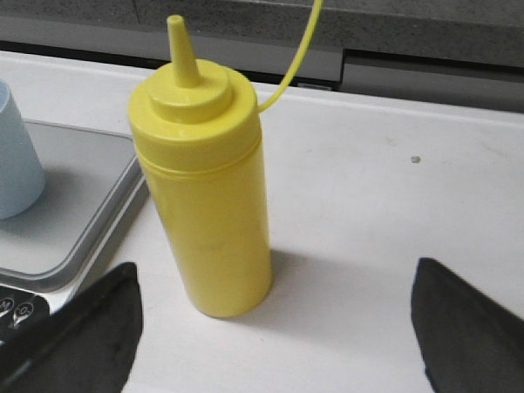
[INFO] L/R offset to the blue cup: 18.1cm left
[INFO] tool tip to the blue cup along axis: 18.2cm
